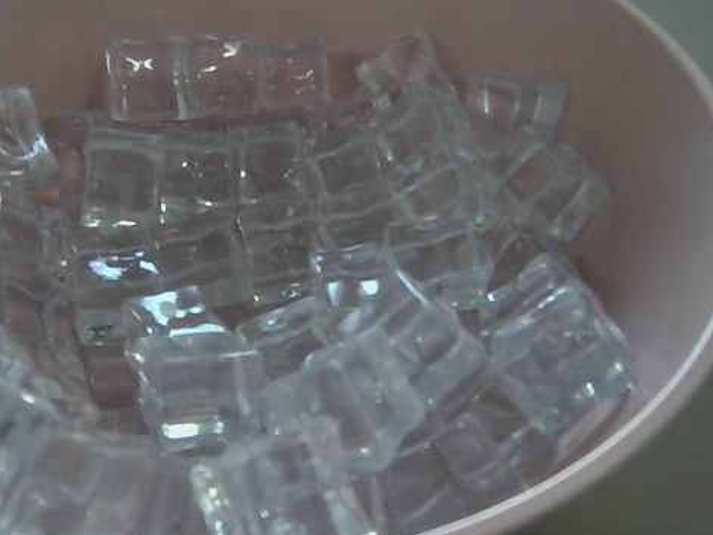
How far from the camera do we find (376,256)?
0.180m

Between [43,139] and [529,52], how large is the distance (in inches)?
5.49

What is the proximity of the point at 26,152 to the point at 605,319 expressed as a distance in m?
0.154

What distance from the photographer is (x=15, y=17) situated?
198 millimetres

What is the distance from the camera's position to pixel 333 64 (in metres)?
0.229

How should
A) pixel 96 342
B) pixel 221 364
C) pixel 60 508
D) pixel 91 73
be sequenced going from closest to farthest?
pixel 60 508 → pixel 221 364 → pixel 96 342 → pixel 91 73

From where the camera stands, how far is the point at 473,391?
0.148m

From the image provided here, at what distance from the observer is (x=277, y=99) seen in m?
0.222

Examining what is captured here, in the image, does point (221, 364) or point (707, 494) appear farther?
point (707, 494)

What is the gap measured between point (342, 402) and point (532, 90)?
0.351 feet

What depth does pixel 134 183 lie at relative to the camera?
202mm

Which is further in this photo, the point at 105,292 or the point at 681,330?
the point at 105,292

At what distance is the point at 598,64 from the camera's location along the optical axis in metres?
0.186

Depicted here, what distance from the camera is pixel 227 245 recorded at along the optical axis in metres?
0.199

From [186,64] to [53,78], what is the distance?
1.52 inches

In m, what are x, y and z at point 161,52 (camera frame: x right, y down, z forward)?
(-0.060, -0.066, 0.218)

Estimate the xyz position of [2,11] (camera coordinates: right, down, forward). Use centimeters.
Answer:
(-9.7, -7.0, 19.5)

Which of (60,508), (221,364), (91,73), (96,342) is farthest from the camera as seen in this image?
(91,73)

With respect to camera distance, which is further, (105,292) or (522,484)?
(105,292)

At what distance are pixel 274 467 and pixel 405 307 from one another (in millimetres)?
48

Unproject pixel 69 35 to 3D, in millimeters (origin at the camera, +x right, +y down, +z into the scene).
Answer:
(-84, -68, 209)

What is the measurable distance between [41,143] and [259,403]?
102mm

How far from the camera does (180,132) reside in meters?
0.211
